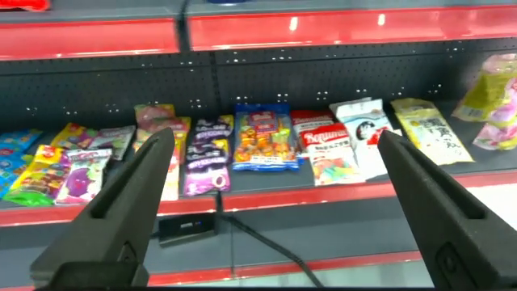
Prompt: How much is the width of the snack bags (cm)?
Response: 15.0

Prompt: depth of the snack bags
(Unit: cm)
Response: 68.9

